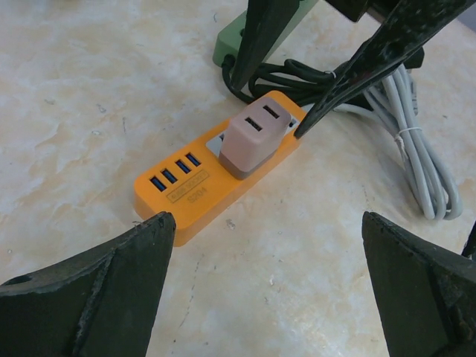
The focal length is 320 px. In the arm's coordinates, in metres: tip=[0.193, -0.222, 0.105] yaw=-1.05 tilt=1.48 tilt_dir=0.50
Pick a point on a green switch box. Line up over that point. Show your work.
Green switch box: at (230, 36)
Spot straight below the gripper: (233, 280)
Error right in the image ≈ -0.025 m
Error up in the image ≈ 0.226 m
Image right, in the arm's axes = (cos(yaw), sin(yaw)) = (cos(-1.05), sin(-1.05)) = (0.498, -0.867)
Image up, in the arm's axes = (-sin(yaw), cos(yaw)) = (0.867, 0.498)
Move = error right × image right + error up × image up = -0.025 × (0.498, -0.867) + 0.226 × (0.867, 0.498) = (0.183, 0.134) m
Goal = tip + move = (0.193, -0.222) + (0.183, 0.134) = (0.376, -0.088) m
Distance to move = √(0.183² + 0.134²) = 0.227 m
Lined up already (within 0.02 m)? 0.227 ≥ 0.02, so no
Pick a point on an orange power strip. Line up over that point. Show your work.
Orange power strip: at (188, 187)
Spot straight below the gripper: (233, 280)
Error right in the image ≈ -0.039 m
Error up in the image ≈ 0.048 m
Image right, in the arm's axes = (cos(yaw), sin(yaw)) = (cos(-1.05), sin(-1.05)) = (0.498, -0.867)
Image up, in the arm's axes = (-sin(yaw), cos(yaw)) = (0.867, 0.498)
Move = error right × image right + error up × image up = -0.039 × (0.498, -0.867) + 0.048 × (0.867, 0.498) = (0.022, 0.058) m
Goal = tip + move = (0.193, -0.222) + (0.022, 0.058) = (0.215, -0.164) m
Distance to move = √(0.022² + 0.058²) = 0.062 m
Lined up already (within 0.02 m)? 0.062 ≥ 0.02, so no
